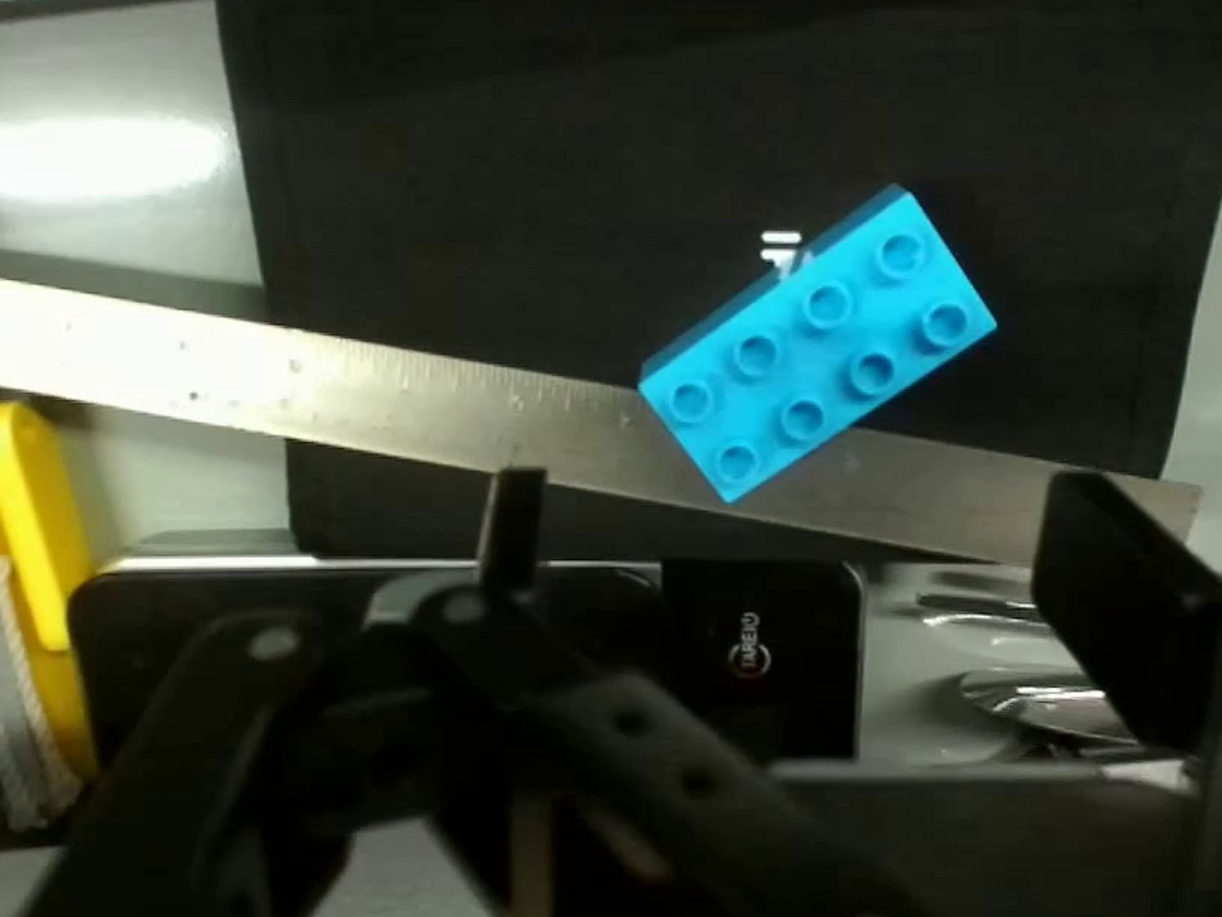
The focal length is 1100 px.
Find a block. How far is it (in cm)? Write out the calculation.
Position in the image: (816, 342)
Edge pixels: (674, 438), (951, 253)
Size in the image = sqrt((951 - 674)**2 + (438 - 253)**2) = 333 px
True size ~ 6.9 cm
Depth = focal length * true size / size in the image = 1100 * 6.9 / 333 = 22.8 cm
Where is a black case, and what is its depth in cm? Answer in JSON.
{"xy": [508, 188], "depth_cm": 23.9}
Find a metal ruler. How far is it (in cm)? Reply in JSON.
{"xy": [391, 396], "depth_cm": 24.6}
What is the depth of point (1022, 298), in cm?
24.4
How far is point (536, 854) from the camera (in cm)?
10.0
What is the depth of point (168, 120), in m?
0.260
